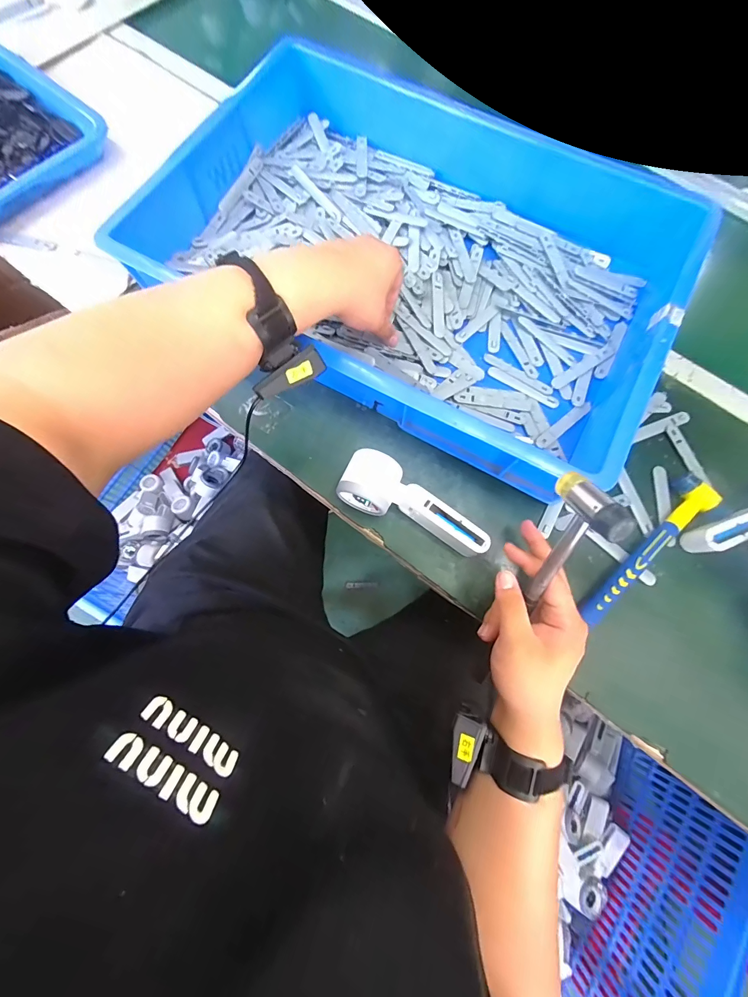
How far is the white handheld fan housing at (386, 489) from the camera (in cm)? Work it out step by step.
Endpoints: (344, 468), (491, 542)
Actual span ≈ 18.0 cm
Span in the image = √((491 − 344)² + (542 − 468)²) = 165 px
Focal length ≈ 370 px
Distance from the camera = focal length × actual span ÷ span in the image = 370 × 18.0 ÷ 165 = 40.4 cm
